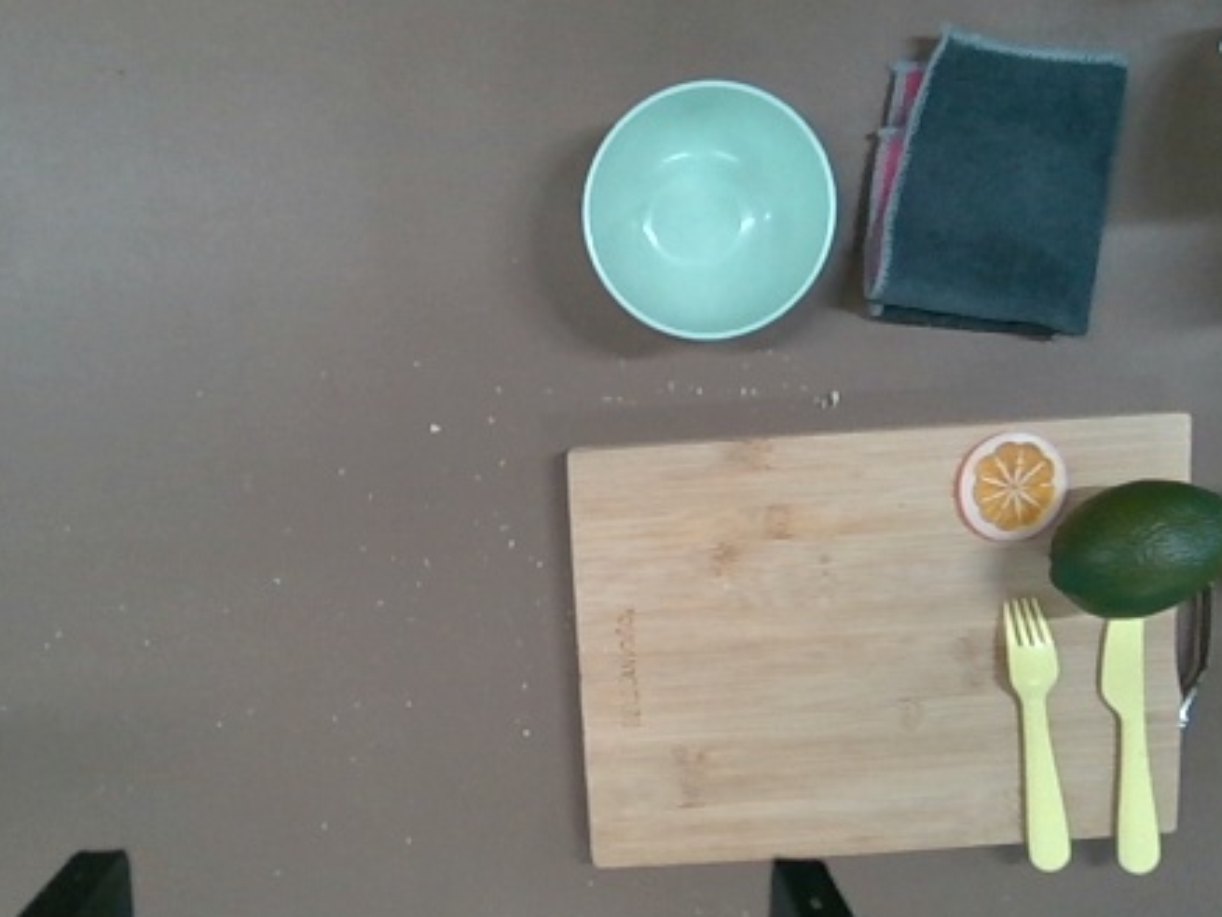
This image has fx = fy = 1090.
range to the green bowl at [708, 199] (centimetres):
55
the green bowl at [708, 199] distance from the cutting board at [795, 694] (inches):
11
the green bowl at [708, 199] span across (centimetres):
12
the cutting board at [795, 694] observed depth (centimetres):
59
